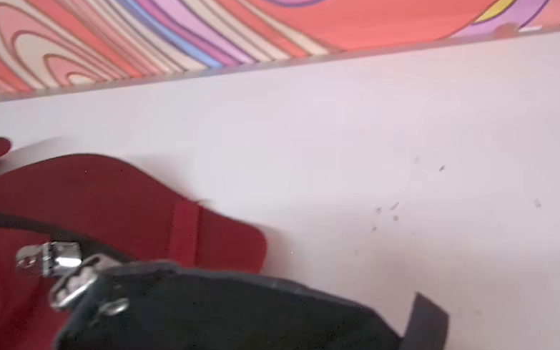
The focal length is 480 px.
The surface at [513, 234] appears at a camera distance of 31 centimetres.
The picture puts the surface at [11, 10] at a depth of 56 centimetres.
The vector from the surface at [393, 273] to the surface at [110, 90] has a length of 38 centimetres.
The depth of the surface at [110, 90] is 55 centimetres.
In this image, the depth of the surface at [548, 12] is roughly 45 centimetres.
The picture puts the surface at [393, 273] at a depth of 31 centimetres.
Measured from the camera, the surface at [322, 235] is 35 centimetres away.
